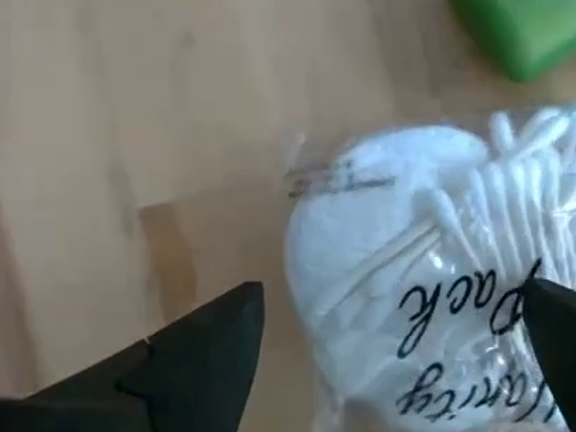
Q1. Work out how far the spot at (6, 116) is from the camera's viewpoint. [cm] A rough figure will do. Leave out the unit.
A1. 15

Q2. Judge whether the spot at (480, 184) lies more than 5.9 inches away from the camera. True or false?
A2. False

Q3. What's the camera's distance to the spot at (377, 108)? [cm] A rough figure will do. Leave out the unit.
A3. 13

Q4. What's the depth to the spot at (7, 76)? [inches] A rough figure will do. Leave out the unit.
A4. 6

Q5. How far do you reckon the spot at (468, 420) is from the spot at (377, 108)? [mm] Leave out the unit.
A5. 85

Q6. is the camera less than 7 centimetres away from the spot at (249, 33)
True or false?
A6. False

